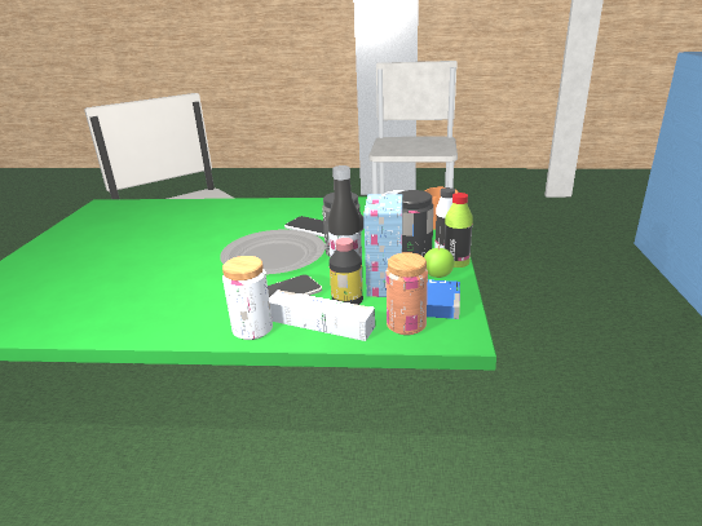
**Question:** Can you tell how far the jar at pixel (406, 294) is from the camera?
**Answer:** 31.6 inches

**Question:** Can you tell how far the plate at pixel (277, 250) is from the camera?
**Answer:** 45.3 inches

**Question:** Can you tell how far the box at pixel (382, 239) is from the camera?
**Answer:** 35.6 inches

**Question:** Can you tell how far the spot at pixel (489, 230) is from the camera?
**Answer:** 111.9 inches

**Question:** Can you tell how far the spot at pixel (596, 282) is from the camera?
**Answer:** 90.0 inches

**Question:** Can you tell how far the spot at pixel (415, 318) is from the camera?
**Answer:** 32.5 inches

